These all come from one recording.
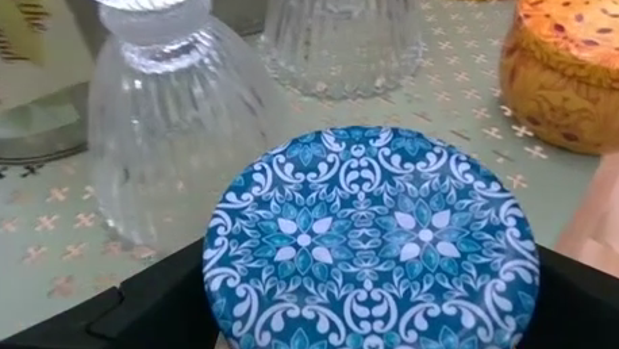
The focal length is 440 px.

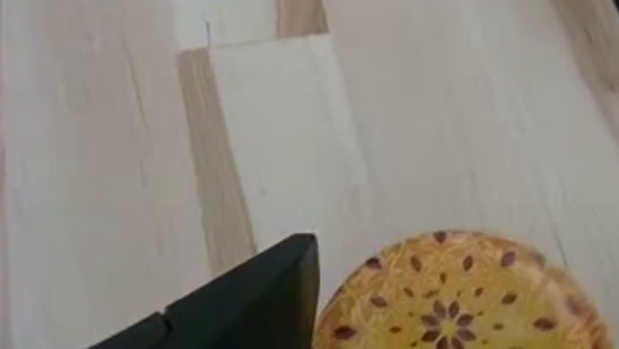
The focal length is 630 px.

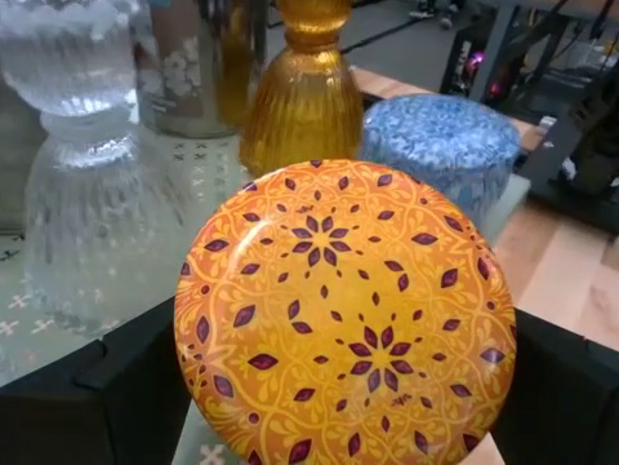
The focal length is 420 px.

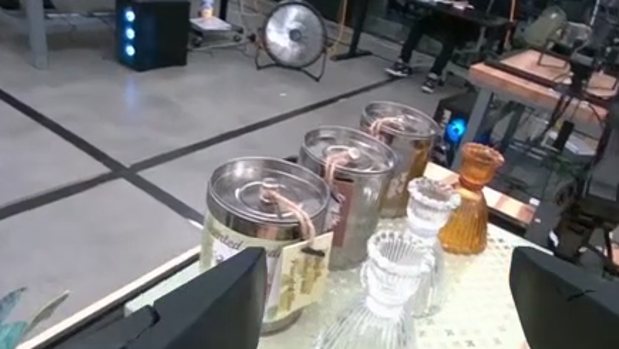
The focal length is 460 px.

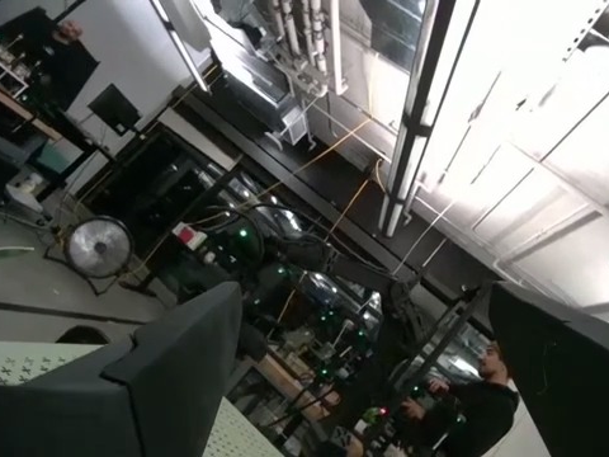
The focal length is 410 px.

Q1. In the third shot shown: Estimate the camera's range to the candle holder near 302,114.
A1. About 190 millimetres from the camera.

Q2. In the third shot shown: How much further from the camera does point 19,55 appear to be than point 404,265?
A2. Roughly 27 millimetres farther from the camera.

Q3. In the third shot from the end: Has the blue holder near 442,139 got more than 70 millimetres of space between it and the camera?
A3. Yes.

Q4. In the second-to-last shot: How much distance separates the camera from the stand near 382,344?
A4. Depth: 251 millimetres.

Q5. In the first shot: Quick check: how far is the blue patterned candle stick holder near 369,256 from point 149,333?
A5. Somewhere around 38 millimetres.

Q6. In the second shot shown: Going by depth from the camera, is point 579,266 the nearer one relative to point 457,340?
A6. No.

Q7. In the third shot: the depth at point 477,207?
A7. Roughly 163 millimetres from the viewpoint.

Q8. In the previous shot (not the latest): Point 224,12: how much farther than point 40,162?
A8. It's 2466 millimetres deeper.

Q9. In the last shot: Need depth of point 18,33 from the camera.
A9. Point 18,33 sits about 3468 millimetres away.

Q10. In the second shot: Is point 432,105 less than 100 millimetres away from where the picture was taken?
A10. No.

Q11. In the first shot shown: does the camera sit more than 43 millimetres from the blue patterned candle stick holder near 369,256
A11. Yes.

